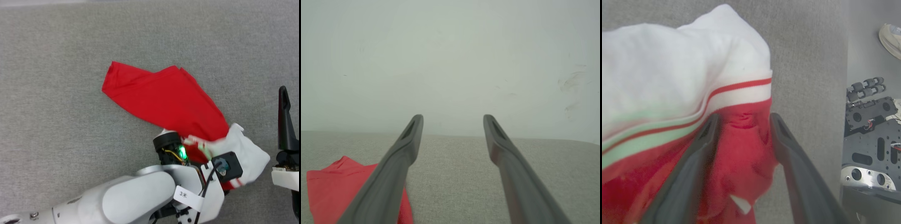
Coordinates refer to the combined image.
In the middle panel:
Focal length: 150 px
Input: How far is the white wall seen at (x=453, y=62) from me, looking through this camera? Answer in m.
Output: It's 0.536 metres away.
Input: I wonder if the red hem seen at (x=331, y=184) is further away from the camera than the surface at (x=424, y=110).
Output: No
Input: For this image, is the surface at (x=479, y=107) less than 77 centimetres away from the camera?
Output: Yes
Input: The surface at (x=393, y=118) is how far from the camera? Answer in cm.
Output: It's 66.0 centimetres away.
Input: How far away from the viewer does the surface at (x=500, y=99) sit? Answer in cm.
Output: Maybe 55.8 centimetres.
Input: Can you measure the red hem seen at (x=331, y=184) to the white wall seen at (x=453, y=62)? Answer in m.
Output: About 0.464 metres apart.
